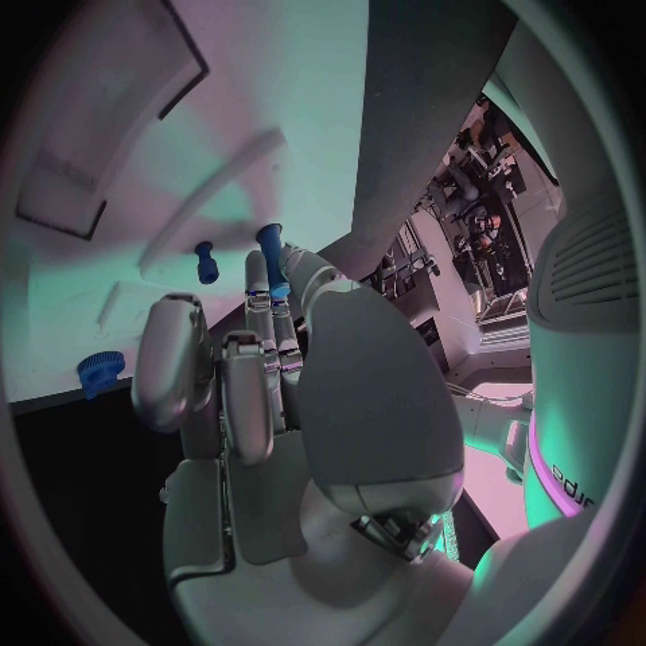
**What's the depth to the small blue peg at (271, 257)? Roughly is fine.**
About 0.13 metres.

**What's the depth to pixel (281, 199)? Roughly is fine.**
About 0.11 metres.

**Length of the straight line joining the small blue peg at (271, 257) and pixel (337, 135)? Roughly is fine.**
About 0.08 metres.

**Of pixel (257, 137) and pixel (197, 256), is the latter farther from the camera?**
Yep.

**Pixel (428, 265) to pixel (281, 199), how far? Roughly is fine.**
About 1.53 metres.

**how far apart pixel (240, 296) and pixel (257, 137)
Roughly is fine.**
About 0.17 metres.

